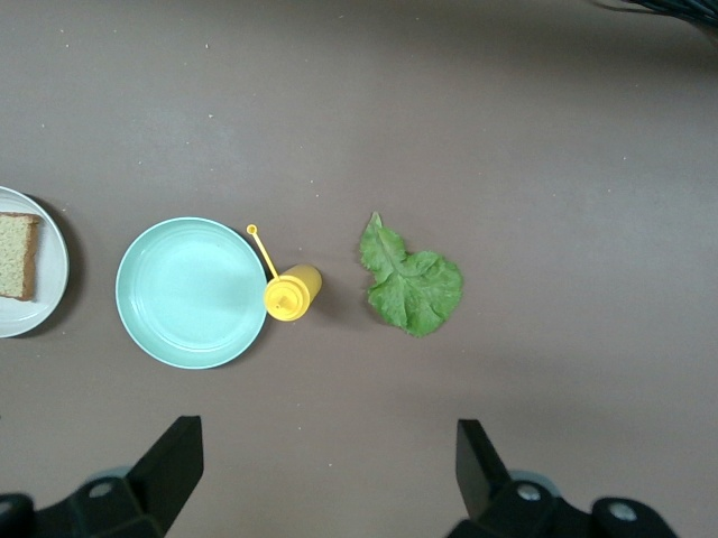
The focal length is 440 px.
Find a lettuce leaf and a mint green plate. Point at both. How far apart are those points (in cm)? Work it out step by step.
Lettuce leaf: at (415, 294), depth ≈ 57.0 cm
Mint green plate: at (191, 286), depth ≈ 57.4 cm
Difference across the image ≈ 29.7 cm
Depth difference = 57.4 − 57.0 = 0.4 cm
Straight-line distance = √(difference across the image² + depth difference²) = √(29.7² + 0.4²) = 29.7 cm
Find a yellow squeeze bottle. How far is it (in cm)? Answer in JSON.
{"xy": [290, 291], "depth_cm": 42.9}
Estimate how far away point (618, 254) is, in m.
0.580
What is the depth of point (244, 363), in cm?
59.2
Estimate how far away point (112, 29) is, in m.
0.554
